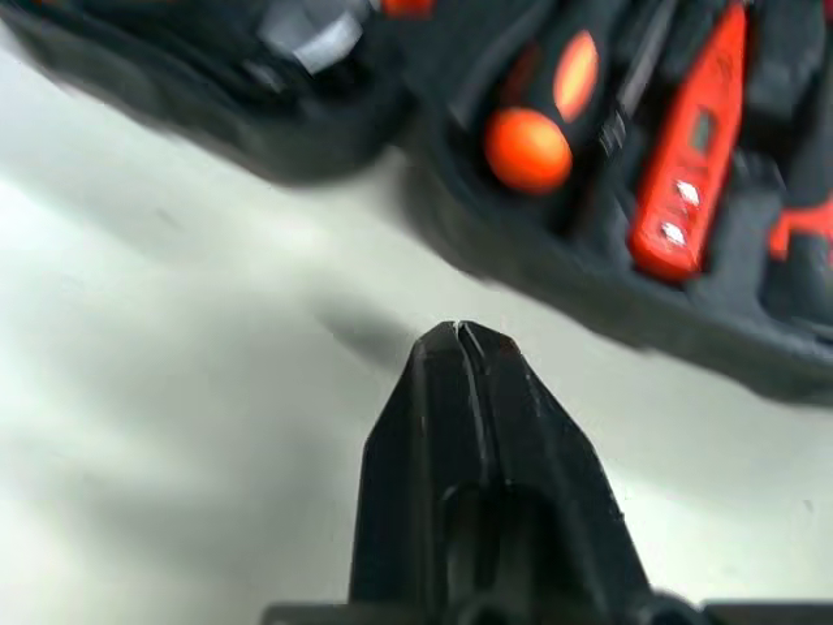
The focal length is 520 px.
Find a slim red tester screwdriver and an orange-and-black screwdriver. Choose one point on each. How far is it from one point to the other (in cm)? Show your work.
Slim red tester screwdriver: at (678, 198), depth ≈ 12.1 cm
Orange-and-black screwdriver: at (551, 120), depth ≈ 12.2 cm
Gap in the image plane ≈ 3.6 cm
Depth gap = 12.2 - 12.1 = 0.1 cm
Total distance = √(gap in the image plane² + depth gap²) = √(3.6² + 0.1²) = 3.6 cm
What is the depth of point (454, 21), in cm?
13.9
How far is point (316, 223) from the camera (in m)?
0.134
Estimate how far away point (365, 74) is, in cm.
13.2
